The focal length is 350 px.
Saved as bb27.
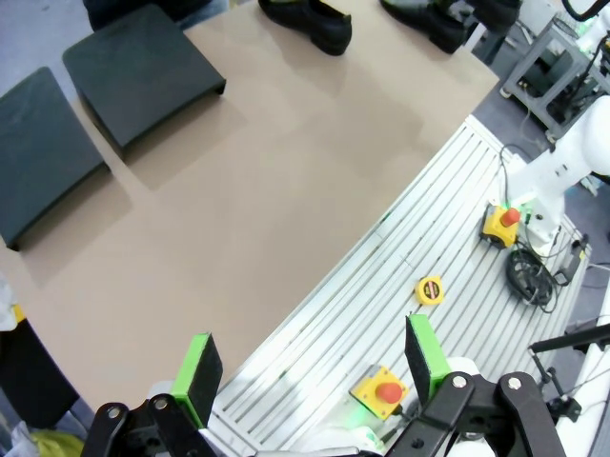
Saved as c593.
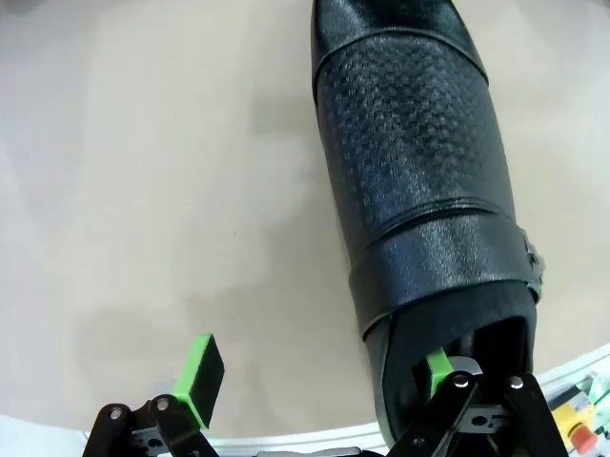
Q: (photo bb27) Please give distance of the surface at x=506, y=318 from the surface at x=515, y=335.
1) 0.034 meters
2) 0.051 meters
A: 2)
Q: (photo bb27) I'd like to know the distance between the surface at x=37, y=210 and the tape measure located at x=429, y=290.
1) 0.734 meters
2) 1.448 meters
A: 1)
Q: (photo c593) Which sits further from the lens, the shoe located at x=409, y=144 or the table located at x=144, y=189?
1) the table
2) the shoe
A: 1)
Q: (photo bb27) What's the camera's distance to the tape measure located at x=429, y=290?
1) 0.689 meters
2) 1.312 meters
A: 1)
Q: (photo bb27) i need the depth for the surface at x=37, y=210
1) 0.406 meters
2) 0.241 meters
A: 1)
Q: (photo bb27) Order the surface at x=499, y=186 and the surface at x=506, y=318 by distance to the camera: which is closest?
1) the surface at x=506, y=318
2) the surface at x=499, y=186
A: 1)
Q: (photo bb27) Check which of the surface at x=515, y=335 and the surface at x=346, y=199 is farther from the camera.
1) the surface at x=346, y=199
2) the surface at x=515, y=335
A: 2)
